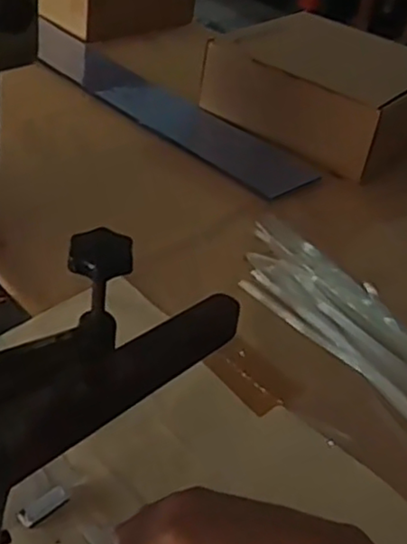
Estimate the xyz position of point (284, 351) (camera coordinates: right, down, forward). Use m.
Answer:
(0.068, 0.065, 0.553)

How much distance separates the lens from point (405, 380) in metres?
0.54

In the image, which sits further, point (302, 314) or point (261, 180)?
point (261, 180)

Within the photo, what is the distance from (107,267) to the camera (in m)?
0.34

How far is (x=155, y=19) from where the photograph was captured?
1100mm

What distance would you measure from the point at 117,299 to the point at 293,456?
20.1cm

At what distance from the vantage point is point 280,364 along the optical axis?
1.775ft

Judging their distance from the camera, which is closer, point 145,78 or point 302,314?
point 302,314

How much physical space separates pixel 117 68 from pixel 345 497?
73.0cm

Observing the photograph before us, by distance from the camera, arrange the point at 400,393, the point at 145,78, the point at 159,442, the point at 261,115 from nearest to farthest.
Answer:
the point at 159,442, the point at 400,393, the point at 261,115, the point at 145,78

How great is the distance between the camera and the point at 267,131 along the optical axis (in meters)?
0.83

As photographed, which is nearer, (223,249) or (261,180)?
(223,249)

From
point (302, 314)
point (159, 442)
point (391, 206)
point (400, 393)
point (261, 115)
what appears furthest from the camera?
point (261, 115)

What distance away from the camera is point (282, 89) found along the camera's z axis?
31.61 inches

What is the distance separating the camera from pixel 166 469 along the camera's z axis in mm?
454

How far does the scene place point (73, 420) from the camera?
37.3 cm

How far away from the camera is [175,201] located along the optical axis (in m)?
0.71

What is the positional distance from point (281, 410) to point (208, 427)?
0.197 ft

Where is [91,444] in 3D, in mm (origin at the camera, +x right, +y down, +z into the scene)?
(-78, 118, 463)

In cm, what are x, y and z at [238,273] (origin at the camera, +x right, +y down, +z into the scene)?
(3.3, 0.0, 62.1)

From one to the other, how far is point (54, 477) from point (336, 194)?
0.45 m

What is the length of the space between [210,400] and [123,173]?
1.080ft

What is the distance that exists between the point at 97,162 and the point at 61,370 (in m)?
0.43
